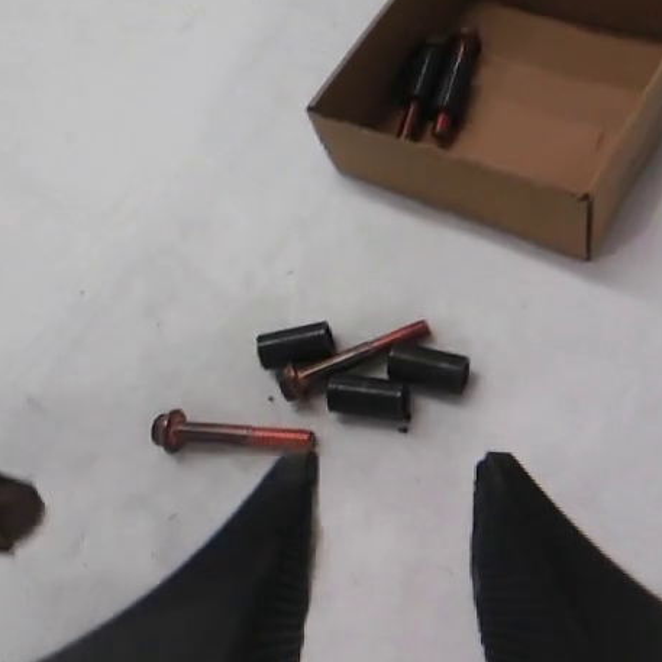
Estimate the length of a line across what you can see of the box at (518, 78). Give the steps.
True span ≈ 15.4 cm
Edge pixels: (369, 24), (661, 131)
Span in pixels = √((661 − 369)² + (131 − 24)²) = 311 px
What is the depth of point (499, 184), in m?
0.313
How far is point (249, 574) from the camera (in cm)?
8.3
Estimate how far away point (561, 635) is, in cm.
8.1
